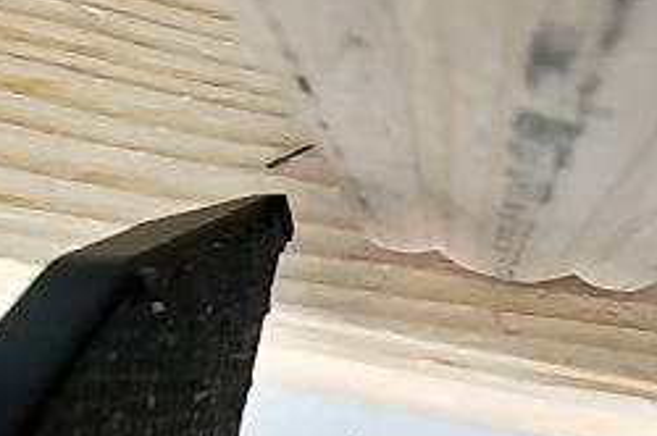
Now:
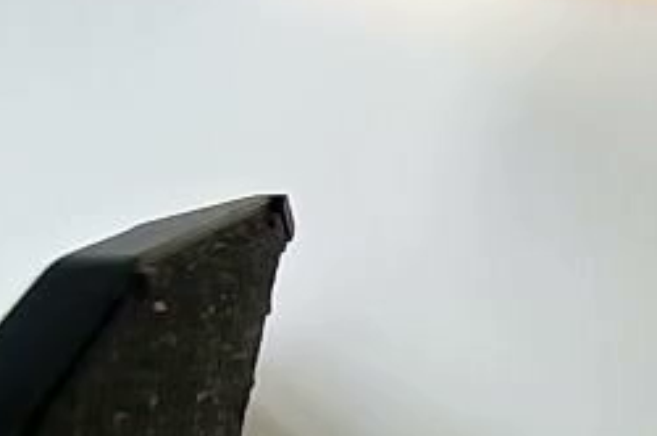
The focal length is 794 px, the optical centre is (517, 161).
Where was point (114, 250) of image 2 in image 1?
on the gripper
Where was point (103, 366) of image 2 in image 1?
on the gripper
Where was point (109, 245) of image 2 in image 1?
on the gripper
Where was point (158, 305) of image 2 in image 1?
on the gripper
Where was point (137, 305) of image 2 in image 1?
on the gripper
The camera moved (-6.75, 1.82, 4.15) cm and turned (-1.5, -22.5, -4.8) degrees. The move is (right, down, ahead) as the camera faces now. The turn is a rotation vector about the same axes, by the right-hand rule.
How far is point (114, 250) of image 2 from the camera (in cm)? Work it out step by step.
Same point in image 1: it moves with the camera, so can't triangulate
Depth ≈ 7.2 cm
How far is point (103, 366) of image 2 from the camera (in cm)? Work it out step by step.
Same point in image 1: it moves with the camera, so can't triangulate
Depth ≈ 6.1 cm
